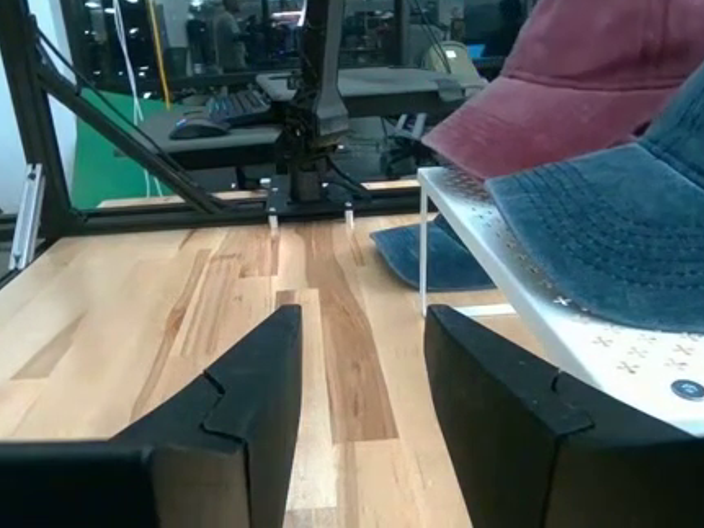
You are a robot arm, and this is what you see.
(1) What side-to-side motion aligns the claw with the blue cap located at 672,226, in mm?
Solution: 128 millimeters to the right.
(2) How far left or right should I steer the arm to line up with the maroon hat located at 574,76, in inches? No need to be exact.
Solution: 6 inches to the right.
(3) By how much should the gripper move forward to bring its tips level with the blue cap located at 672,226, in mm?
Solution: ~101 millimeters.
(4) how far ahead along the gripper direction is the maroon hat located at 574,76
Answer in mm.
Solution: ~274 millimeters.
